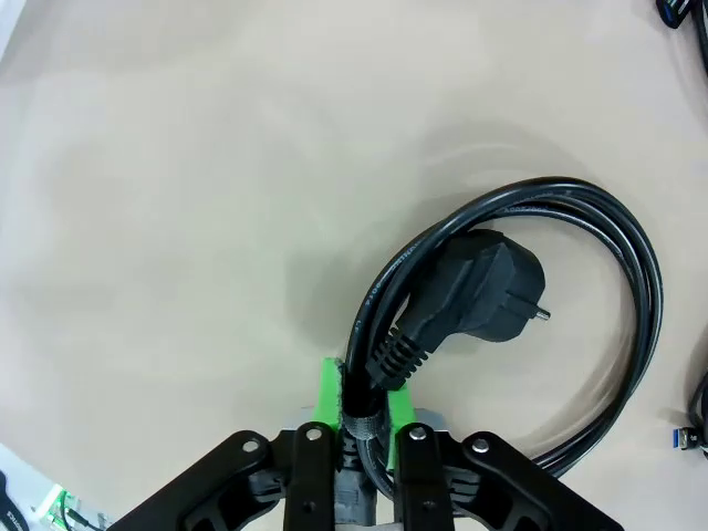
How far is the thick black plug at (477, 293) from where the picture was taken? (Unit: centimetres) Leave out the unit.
11.9

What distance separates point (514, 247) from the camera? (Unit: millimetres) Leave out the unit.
120

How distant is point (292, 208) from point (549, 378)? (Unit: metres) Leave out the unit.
0.139

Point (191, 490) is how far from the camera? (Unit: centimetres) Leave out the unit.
7.9

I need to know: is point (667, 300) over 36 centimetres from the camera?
No

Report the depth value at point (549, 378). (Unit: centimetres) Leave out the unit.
17.1

